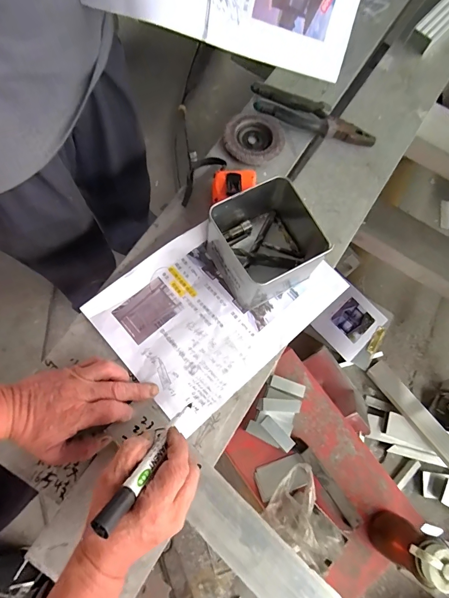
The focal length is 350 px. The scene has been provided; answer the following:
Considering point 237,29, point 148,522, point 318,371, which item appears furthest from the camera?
point 318,371

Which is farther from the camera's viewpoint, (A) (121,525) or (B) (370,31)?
(B) (370,31)

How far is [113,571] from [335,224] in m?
0.478

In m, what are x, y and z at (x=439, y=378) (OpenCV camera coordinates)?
(0.710, 0.263, 1.156)

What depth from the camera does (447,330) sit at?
1.224m

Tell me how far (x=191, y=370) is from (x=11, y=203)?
0.305m

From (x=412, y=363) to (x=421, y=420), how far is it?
7.14 inches

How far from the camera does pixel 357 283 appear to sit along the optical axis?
125.2 cm

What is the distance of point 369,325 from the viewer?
45.69 inches

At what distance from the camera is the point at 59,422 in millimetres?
363

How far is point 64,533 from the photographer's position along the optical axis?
37.8 cm

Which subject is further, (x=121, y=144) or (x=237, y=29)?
(x=121, y=144)

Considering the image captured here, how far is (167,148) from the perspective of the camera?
1352 mm

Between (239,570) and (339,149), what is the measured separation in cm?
58.7

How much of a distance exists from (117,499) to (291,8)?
19.41 inches

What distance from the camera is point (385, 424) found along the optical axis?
107.2cm

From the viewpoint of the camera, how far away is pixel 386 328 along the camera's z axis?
3.862 feet

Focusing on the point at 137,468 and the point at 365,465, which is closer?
the point at 137,468

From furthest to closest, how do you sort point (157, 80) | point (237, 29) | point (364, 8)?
1. point (157, 80)
2. point (364, 8)
3. point (237, 29)

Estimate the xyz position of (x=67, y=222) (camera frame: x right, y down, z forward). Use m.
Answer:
(-0.234, -0.115, 0.522)

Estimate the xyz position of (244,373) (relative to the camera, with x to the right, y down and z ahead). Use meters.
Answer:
(0.024, 0.092, 0.437)

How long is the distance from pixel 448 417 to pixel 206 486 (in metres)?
1.033

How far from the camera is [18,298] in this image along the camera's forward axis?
3.783 feet
